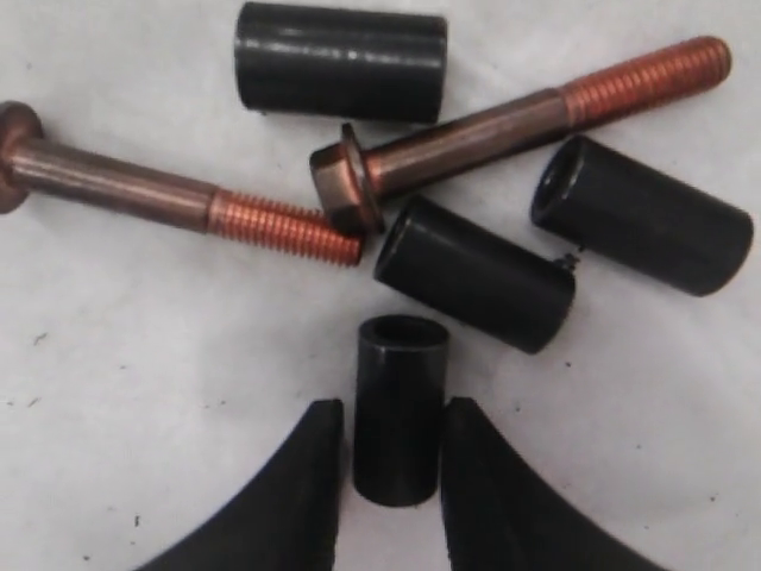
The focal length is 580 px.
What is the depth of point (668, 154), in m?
0.110
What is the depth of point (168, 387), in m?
0.126
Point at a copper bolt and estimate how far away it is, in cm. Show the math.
Position in the image: (354, 179)
Opposite edges: (320, 196), (656, 51)
Size in pixels = sqrt((656 - 320)**2 + (196 - 51)**2) = 366 px
Actual size ~ 6.4 cm
Distance = focal length * actual size / size in pixels = 580 * 6.4 / 366 = 10.1 cm
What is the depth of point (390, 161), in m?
0.101
